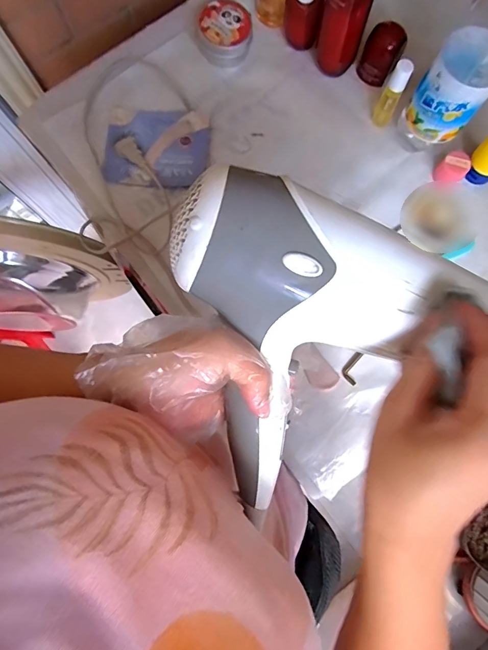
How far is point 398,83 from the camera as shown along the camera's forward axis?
17.41 inches

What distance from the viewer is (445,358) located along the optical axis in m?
0.193

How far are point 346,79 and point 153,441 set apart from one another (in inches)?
20.72

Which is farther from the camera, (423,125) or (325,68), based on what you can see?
(325,68)

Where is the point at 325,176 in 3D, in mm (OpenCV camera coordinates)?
(101, -182, 492)

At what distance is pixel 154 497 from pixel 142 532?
0.60 inches

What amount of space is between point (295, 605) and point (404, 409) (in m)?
0.111

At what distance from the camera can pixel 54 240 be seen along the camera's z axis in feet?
2.375

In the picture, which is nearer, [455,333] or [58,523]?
[58,523]

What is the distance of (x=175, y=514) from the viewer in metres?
0.186

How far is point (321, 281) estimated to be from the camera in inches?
8.22

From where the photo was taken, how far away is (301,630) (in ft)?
0.631

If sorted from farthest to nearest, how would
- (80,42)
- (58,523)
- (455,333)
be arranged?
(80,42) → (455,333) → (58,523)

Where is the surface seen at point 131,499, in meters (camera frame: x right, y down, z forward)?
(-0.050, 0.078, 0.179)

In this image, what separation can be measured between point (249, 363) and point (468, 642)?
60.71 inches

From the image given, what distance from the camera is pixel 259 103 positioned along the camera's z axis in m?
0.512

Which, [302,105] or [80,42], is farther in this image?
[80,42]

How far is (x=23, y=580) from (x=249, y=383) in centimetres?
13.0

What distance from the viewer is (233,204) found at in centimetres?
20.5

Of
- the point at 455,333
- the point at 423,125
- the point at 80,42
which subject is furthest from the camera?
the point at 80,42

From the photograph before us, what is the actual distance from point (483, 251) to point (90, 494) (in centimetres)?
49.2

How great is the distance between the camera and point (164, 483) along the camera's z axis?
192mm

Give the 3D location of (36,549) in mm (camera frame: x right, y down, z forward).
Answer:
(-79, 85, 152)
